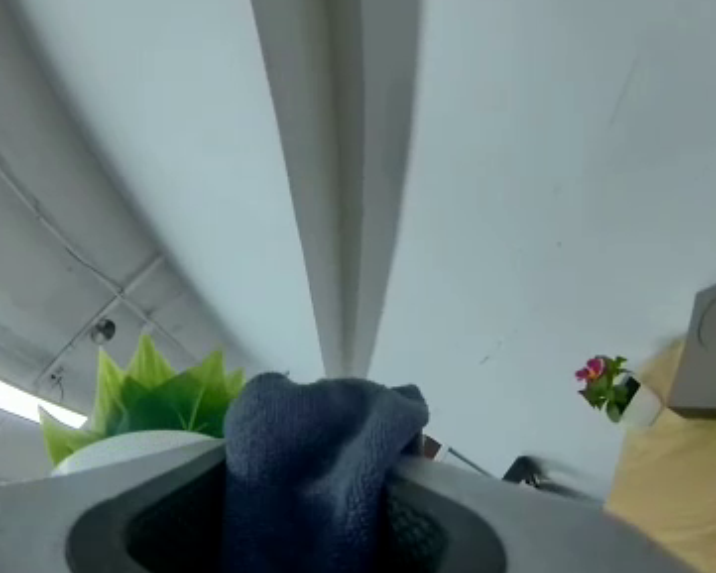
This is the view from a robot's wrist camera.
What is the distance between the surface at <447, 54> and the dark blue cloth @ <298, 530>, measured point to point, in centimeters?
About 51.5 cm.

Camera distance of the dark blue cloth @ <298, 530>, in centimeters?
About 7.5 cm.

What's the range from the camera to the surface at <108, 248>, in centimeters?
About 164.9 cm.

camera to the surface at <238, 332> distance pls
Use centimeters.
About 219.8 cm.

Work out how far the surface at <486, 524> is from the camera's viewpoint. Use centimeters.
About 5.8 cm.

Which object lies further away from the lens, the surface at <272, 411> or the surface at <447, 54>?
The surface at <447, 54>.

depth from camera for the surface at <169, 334>
Use centimeters.
About 252.7 cm.

